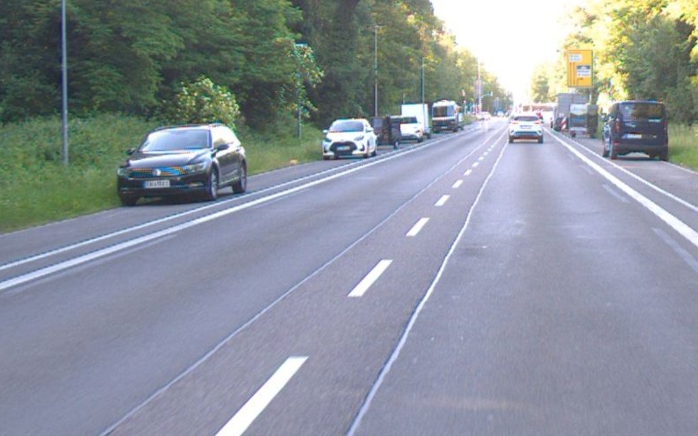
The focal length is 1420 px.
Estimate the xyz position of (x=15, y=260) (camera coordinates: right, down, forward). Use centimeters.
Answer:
(-386, 46, 1745)

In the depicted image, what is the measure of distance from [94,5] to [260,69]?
14.1 metres

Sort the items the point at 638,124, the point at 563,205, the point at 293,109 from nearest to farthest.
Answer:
1. the point at 563,205
2. the point at 638,124
3. the point at 293,109

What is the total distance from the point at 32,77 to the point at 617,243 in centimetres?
4099

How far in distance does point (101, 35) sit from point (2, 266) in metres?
35.6

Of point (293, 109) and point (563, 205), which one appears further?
point (293, 109)

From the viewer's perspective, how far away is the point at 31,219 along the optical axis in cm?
2412

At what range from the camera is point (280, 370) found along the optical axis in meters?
8.70

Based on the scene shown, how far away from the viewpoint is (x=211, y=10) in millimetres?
55324

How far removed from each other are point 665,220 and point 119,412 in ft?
44.6

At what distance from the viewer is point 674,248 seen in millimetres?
15759

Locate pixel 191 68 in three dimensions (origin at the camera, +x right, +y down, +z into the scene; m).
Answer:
(-6.50, -5.98, 60.62)

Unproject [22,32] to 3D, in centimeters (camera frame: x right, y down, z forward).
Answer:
(-1214, -671, 5517)

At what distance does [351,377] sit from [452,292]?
369cm

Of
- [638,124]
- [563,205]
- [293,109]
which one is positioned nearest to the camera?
[563,205]

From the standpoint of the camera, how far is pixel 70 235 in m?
21.8

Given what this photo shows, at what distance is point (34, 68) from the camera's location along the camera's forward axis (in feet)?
177

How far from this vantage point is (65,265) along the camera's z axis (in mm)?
16309

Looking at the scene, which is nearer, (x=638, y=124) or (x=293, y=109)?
(x=638, y=124)

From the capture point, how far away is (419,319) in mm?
10784

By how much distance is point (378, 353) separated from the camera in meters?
9.20

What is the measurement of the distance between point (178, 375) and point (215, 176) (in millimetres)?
20026
